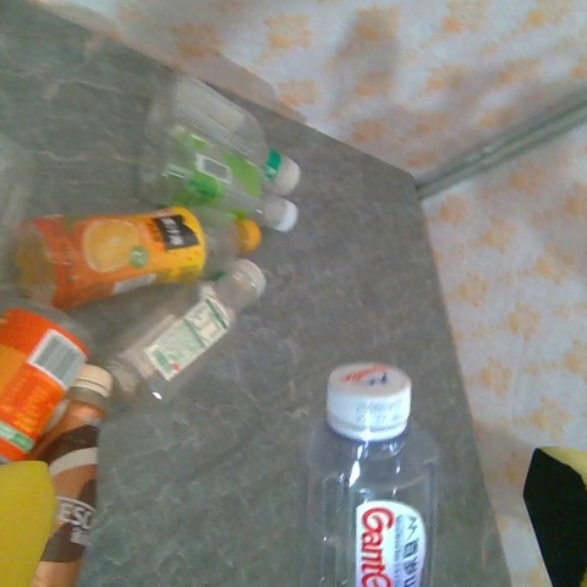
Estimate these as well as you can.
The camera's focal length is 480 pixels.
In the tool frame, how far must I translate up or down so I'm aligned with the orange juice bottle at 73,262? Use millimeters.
Down 44 millimeters.
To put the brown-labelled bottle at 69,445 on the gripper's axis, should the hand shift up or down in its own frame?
Down.
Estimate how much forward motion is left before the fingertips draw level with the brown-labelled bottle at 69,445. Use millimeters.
Roughly 151 millimeters.
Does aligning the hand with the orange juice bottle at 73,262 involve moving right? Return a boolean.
False
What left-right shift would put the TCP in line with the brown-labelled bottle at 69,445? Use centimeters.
Left 13.3 centimeters.
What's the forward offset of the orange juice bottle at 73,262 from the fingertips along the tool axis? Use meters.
Roughly 0.215 meters.
